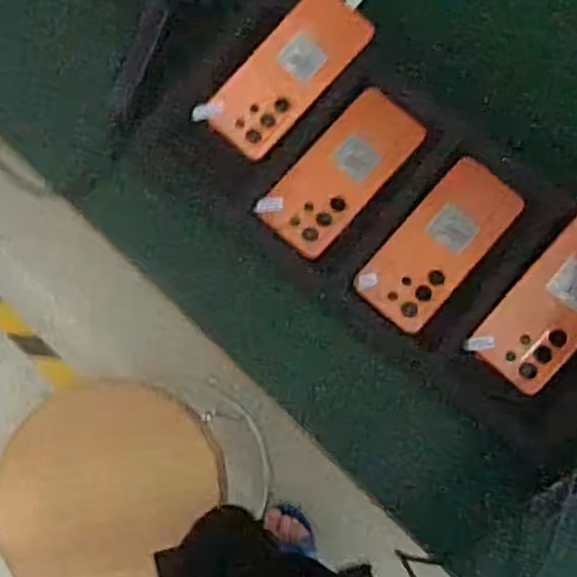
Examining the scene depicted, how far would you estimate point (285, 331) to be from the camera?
704 millimetres

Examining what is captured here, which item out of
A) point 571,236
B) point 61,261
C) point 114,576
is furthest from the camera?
point 61,261

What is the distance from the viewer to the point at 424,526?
68.2 cm

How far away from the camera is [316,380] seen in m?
0.700

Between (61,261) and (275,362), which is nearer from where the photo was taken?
(275,362)

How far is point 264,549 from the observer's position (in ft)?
2.454

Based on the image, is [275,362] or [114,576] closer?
[275,362]

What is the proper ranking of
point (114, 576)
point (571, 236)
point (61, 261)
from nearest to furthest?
point (571, 236), point (114, 576), point (61, 261)

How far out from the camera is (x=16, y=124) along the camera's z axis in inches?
29.11

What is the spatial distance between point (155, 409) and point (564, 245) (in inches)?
22.37

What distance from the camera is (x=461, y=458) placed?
0.679 metres

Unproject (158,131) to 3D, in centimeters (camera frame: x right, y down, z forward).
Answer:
(-12.7, -15.4, 73.2)

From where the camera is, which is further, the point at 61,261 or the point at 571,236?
the point at 61,261

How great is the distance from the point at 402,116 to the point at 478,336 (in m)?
0.220

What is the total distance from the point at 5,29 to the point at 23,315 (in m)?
0.738

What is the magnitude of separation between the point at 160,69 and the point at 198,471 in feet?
1.661

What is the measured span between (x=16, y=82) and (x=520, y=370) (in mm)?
559

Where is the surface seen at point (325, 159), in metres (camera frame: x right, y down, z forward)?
(0.035, -0.123, 0.715)

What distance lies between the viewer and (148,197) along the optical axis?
0.728 m

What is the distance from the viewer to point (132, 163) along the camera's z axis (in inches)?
28.76

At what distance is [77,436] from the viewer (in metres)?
0.988

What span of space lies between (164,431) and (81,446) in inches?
4.45

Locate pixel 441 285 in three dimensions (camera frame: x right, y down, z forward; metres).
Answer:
(0.142, -0.003, 0.688)
